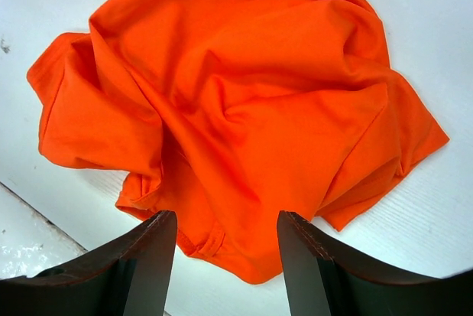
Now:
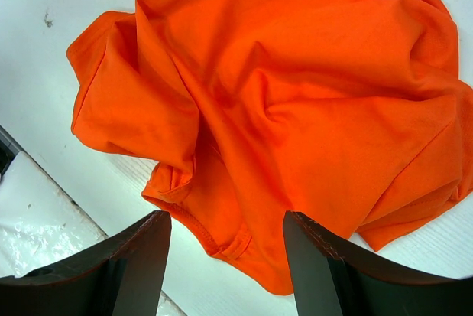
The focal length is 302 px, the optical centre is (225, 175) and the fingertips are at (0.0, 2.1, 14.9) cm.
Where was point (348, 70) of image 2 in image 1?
[293, 68]
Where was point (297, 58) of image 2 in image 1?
[246, 62]
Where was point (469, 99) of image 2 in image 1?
[400, 84]
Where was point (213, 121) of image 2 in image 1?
[176, 128]
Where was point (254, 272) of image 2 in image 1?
[230, 265]
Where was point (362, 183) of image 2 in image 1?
[315, 169]
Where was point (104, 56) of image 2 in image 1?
[64, 76]
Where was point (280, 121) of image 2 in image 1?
[238, 121]
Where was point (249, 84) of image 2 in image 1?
[206, 90]
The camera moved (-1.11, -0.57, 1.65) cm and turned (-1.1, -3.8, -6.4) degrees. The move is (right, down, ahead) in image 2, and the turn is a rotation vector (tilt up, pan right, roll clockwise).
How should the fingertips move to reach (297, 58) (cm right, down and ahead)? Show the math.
In image 1: (246, 62)
Lens distortion: small
With the camera's turn undone = (246, 62) rotated by (1.1, 3.8, 6.4) degrees = (279, 59)
Parallax in x = 279 - 297 = -18 px
Pixels from centre = 279 - 225 = 54 px
Depth = (focal length * move right - pixels from centre * move ahead) / parallax = (302 * (-1.11) - 54 * 1.65) / (-18) = (-335.22 - 89.1) / (-18) = -424.32 / (-18) = 23.6 cm
Right of the camera = (x - centre x) * depth / focal length = (297 - 225) * 23.6 / 302 = 5.6 cm
Down from the camera = (y - centre y) * depth / focal length = (58 - 175) * 23.6 / 302 = -9.1 cm
From the fingertips = (right, down, depth) - fingertips = (5.6, -9.1, 23.6) - (0.0, 2.1, 14.9) = (5.6, -11.2, 8.7) cm
Would closing now pinch that exact spot? no
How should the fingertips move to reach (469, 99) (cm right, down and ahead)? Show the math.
In image 1: (400, 84)
Lens distortion: small
With the camera's turn undone = (400, 84) rotated by (1.1, 3.8, 6.4) degrees = (439, 96)
Parallax in x = 439 - 469 = -30 px
Pixels from centre = 439 - 225 = 214 px
Depth = (focal length * move right - pixels from centre * move ahead) / parallax = (302 * (-1.11) - 214 * 1.65) / (-30) = (-335.22 - 353.1) / (-30) = -688.32 / (-30) = 22.9 cm
Right of the camera ≈ 18.8 cm
Down from the camera ≈ -5.9 cm
From the fingertips = (right, down, depth) - fingertips = (18.8, -5.9, 22.9) - (0.0, 2.1, 14.9) = (18.8, -8.0, 8.0) cm
Would closing now pinch that exact spot? no
